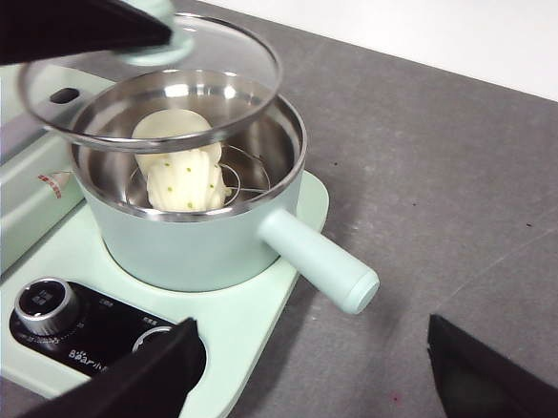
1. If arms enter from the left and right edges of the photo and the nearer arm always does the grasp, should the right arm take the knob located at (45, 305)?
no
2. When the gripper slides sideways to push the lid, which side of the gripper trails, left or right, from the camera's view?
right
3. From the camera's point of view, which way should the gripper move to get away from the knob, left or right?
right
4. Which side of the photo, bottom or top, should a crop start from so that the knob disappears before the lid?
bottom
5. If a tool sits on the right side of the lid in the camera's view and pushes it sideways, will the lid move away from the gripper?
yes
